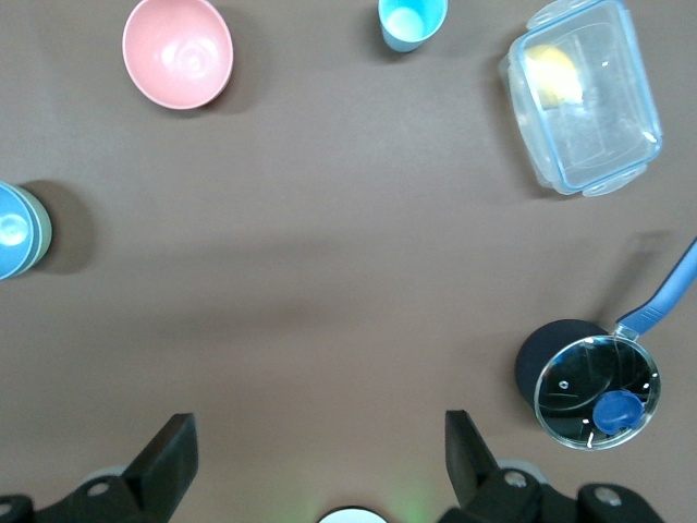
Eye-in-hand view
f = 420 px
nearer item, the cup at column 412, row 22 vs pixel column 214, row 316:
the cup at column 412, row 22
Distance (the pot at column 594, row 387, the blue bowl at column 16, row 243):
0.818 m
the blue bowl at column 16, row 243 depth (from camera):
0.580 m
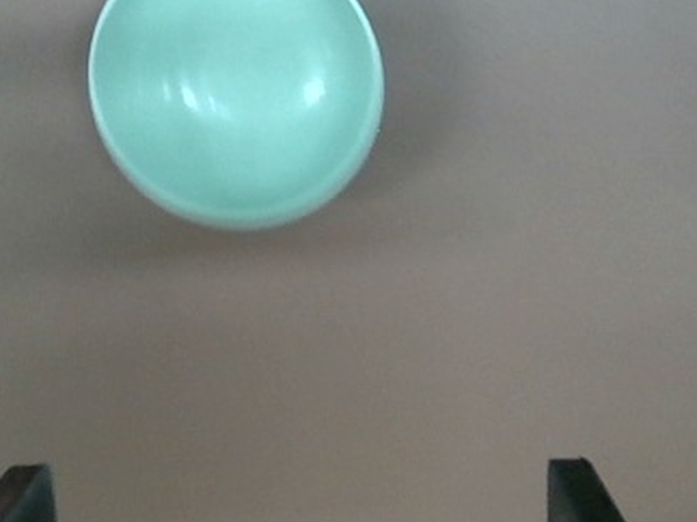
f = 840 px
nearer item, pixel column 393, row 445 vs pixel column 572, row 145:
pixel column 572, row 145
Distance (the round sage-green bowl at column 236, row 78, pixel column 76, row 335):
0.177 m
the round sage-green bowl at column 236, row 78 depth (from camera):
0.414 m
